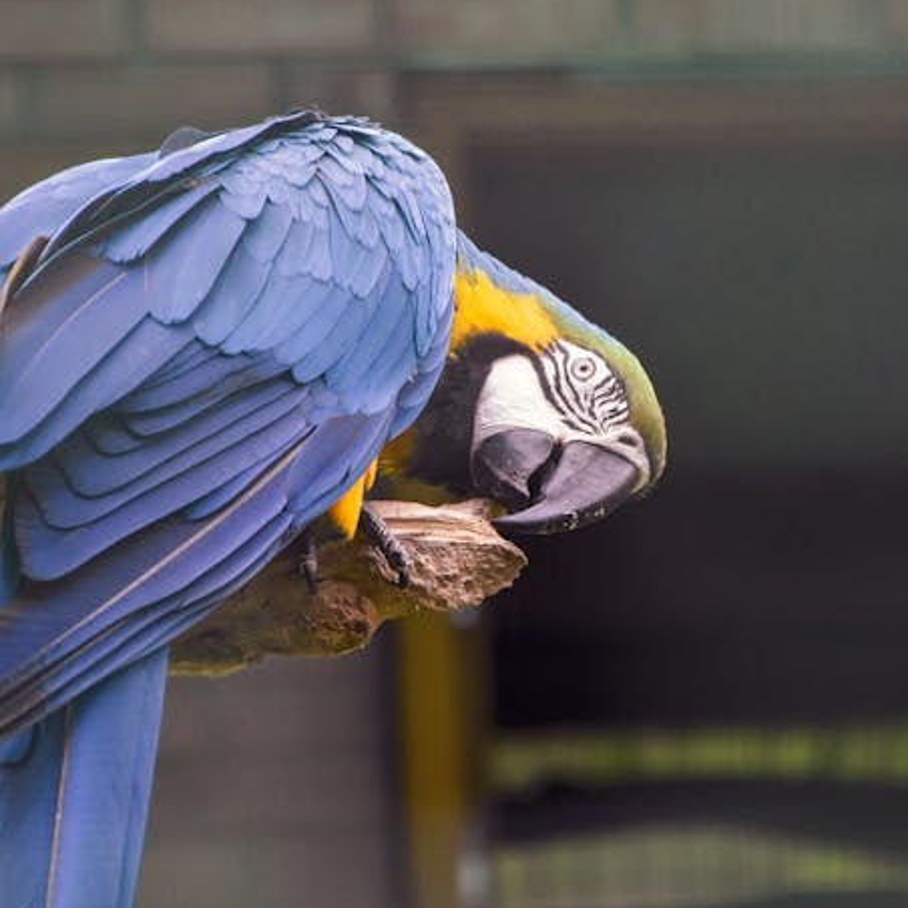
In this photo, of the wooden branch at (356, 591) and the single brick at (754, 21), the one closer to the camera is the wooden branch.
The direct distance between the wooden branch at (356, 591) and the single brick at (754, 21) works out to 100 cm.
